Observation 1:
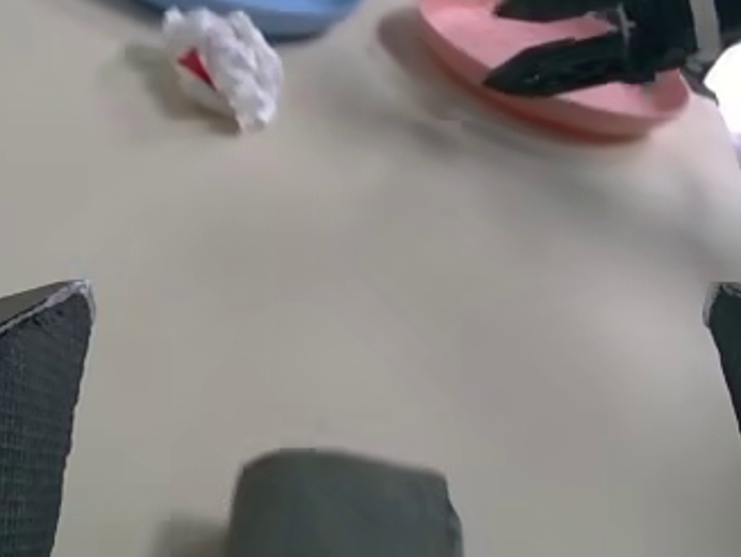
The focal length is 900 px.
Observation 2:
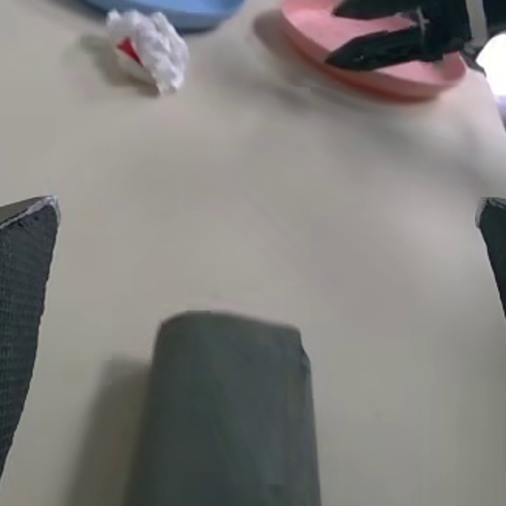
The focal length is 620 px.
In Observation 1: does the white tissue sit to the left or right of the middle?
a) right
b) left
b) left
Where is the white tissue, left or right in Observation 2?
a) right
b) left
b) left
